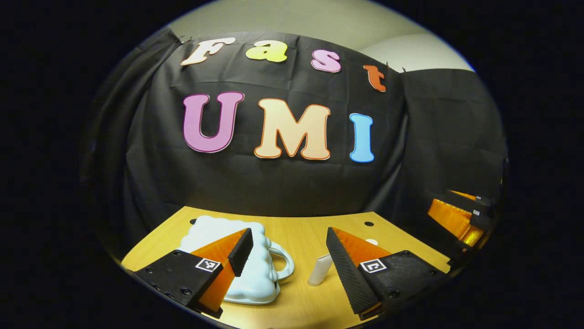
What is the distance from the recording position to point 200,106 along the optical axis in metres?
0.54

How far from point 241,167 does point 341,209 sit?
0.57 metres

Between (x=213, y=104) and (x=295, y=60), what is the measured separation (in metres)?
0.52

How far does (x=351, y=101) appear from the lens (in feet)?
2.28

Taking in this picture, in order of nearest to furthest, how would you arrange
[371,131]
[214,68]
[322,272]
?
1. [322,272]
2. [214,68]
3. [371,131]

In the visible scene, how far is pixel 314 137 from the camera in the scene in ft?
2.14

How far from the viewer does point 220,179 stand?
0.61m

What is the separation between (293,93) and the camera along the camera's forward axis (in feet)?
2.05

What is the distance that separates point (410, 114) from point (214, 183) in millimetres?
1314

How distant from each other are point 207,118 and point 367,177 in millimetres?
885

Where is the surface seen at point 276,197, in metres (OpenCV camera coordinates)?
(-0.074, 0.165, 0.673)

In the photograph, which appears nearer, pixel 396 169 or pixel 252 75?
pixel 252 75

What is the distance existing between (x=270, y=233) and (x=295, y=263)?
20.4cm

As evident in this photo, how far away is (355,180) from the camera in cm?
72.2

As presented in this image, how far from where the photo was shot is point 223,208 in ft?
2.10

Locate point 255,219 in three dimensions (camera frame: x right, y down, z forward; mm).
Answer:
(-175, 283, 642)

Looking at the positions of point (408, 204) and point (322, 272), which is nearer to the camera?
point (322, 272)

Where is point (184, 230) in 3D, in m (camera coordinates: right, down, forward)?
(-0.438, 0.293, 0.419)

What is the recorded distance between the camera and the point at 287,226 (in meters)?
0.61

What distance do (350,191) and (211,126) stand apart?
2.549ft

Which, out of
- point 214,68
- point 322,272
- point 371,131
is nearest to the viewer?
point 322,272

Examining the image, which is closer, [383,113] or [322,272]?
[322,272]

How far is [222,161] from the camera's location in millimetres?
604
